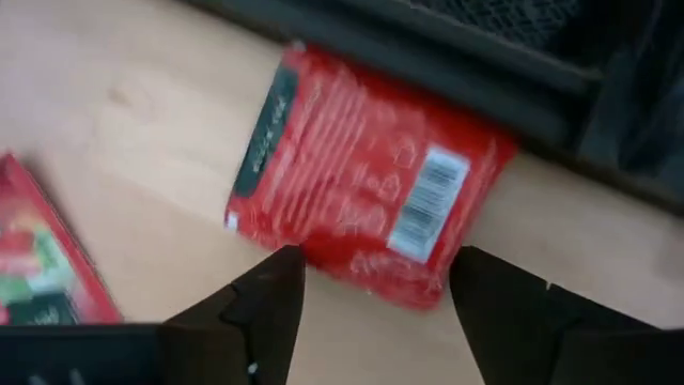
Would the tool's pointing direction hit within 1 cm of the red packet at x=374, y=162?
no
